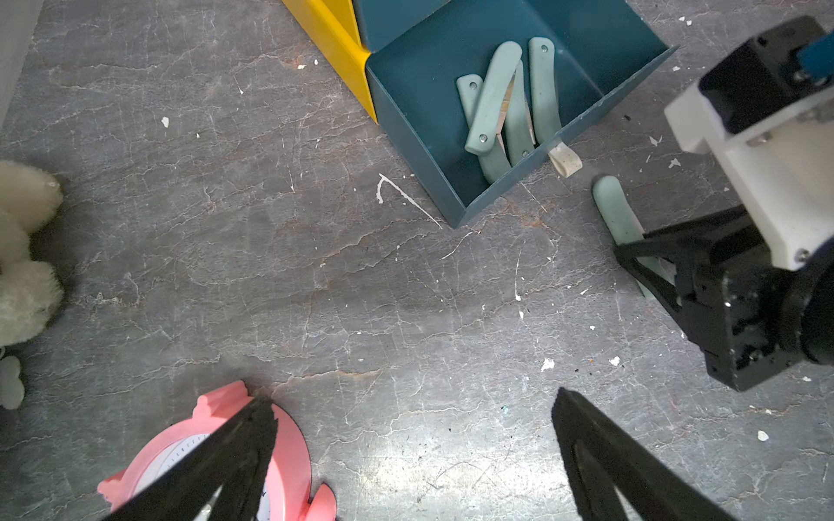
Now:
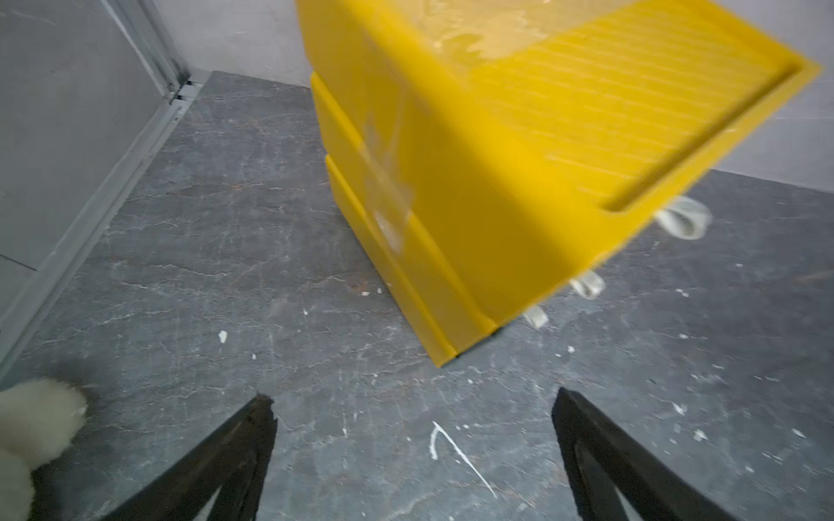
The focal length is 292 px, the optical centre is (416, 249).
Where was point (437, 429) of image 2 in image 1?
[382, 180]
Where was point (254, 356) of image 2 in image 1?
[198, 135]
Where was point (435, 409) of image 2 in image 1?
[381, 163]
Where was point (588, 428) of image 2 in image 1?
on the gripper
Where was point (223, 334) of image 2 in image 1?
[165, 119]
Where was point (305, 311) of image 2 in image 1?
[241, 91]
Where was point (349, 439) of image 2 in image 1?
[297, 194]
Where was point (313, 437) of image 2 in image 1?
[263, 195]
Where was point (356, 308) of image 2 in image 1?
[293, 81]
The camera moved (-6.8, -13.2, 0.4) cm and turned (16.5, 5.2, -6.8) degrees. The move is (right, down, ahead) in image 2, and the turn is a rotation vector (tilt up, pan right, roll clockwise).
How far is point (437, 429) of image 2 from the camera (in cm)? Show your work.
Same point in image 1: (382, 180)
Lens distortion: small, but non-square pixels can throw off triangulation
Depth by eye ≈ 25.0 cm
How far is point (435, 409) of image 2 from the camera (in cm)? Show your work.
Same point in image 1: (381, 163)
Lens distortion: small, but non-square pixels can throw off triangulation
Depth by eye ≈ 25.6 cm
